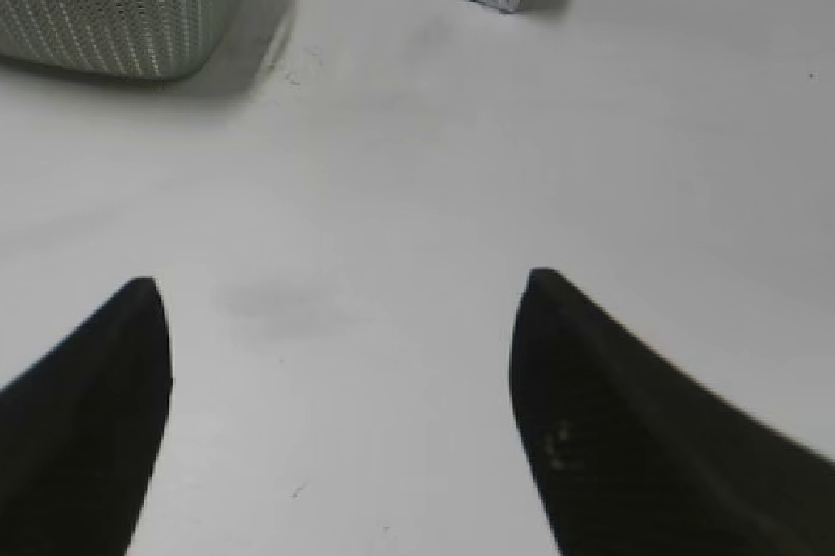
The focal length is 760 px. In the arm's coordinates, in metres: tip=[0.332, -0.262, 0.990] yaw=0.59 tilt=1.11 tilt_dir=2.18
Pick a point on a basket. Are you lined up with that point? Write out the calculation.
Basket: at (88, 11)
Going straight down, the gripper lands: below the picture
Gap right in the picture ≈ -0.134 m
Gap up in the picture ≈ 0.264 m
Picture right, in the arm's axes = (cos(yaw), sin(yaw)) = (cos(0.59), sin(0.59)) = (0.831, 0.556)
Picture up, in the arm's axes = (-sin(yaw), cos(yaw)) = (-0.556, 0.831)
Move = gap right * picture right + gap up * picture up = -0.134 * (0.831, 0.556) + 0.264 * (-0.556, 0.831) = (-0.258, 0.145) m
New position = tip + move = (0.332, -0.262) + (-0.258, 0.145) = (0.074, -0.117) m
Length of the move = sqrt((-0.258)^2 + 0.145^2) = 0.296 m
Lined up (within 0.02 m)? 0.296 >= 0.02, so no
